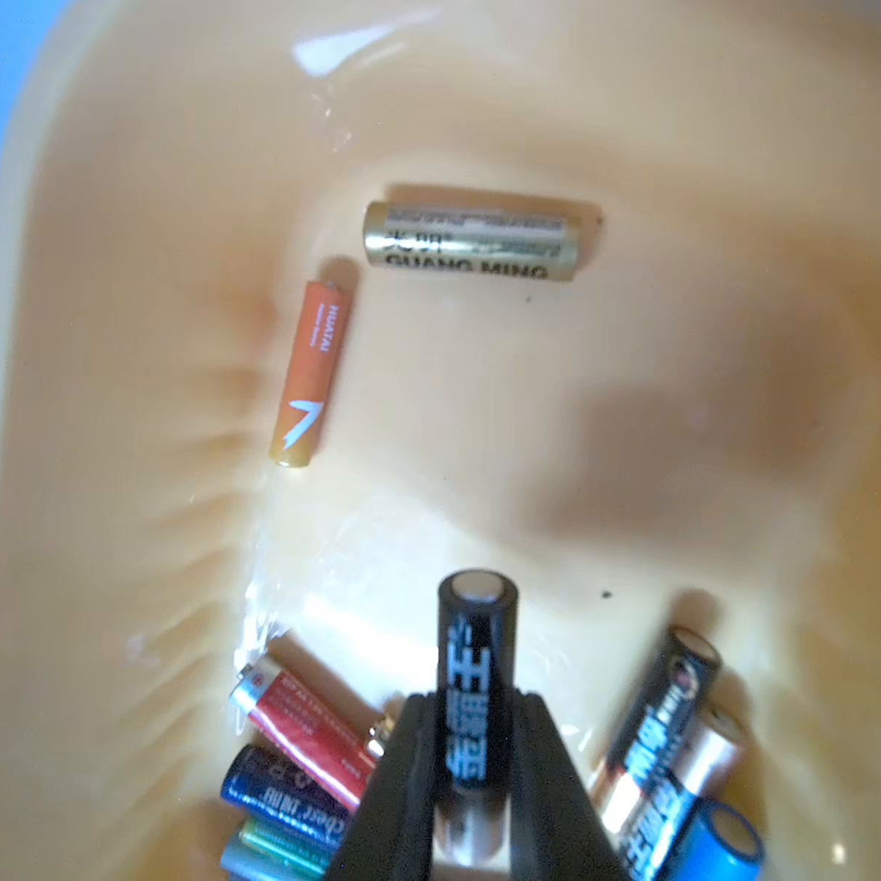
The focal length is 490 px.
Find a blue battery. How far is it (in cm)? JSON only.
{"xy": [263, 784], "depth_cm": 13.7}
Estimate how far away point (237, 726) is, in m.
0.147
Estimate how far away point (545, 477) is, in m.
0.123
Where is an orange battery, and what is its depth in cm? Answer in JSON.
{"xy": [327, 301], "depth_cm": 11.5}
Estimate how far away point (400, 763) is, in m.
0.075
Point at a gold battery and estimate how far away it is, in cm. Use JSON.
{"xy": [415, 236], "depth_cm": 10.9}
